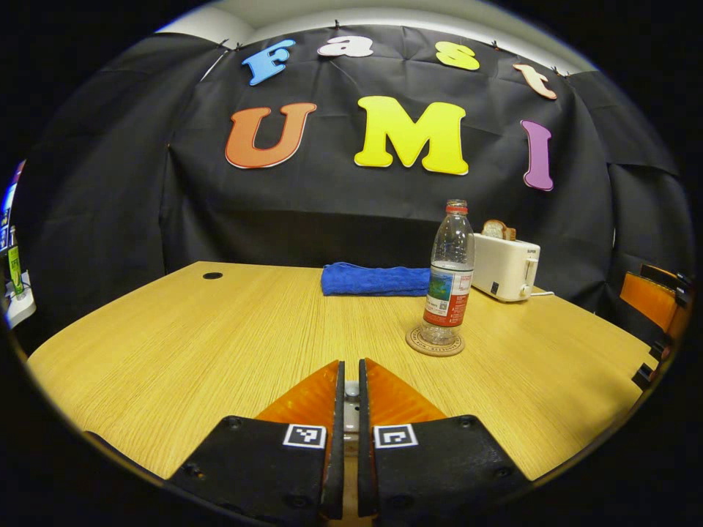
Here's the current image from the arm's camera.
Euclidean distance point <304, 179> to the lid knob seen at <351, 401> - 65.3 cm
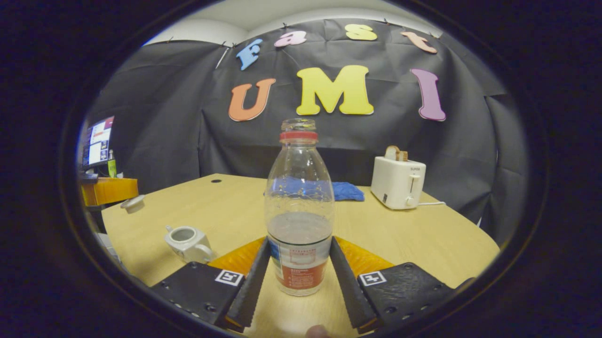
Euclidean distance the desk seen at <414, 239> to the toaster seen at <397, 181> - 18.7 cm
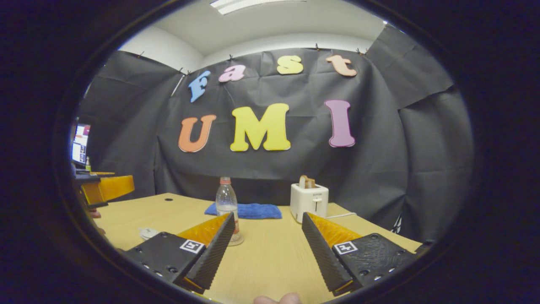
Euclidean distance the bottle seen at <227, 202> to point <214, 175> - 42.3 cm
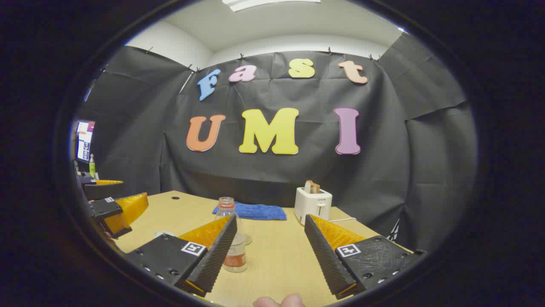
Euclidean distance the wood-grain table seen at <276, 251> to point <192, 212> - 43.3 cm
